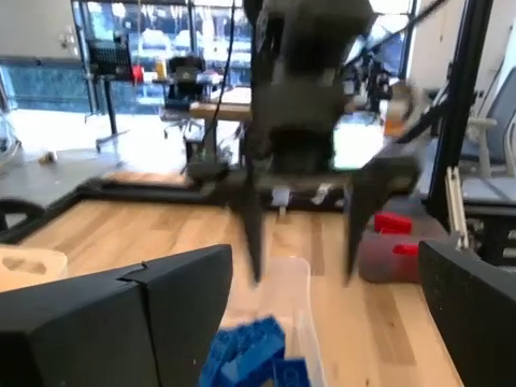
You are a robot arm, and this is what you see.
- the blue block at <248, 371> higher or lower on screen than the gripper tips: lower
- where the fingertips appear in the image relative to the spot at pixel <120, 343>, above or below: above
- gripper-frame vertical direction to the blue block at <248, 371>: down
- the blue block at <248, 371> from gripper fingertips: 249 millimeters
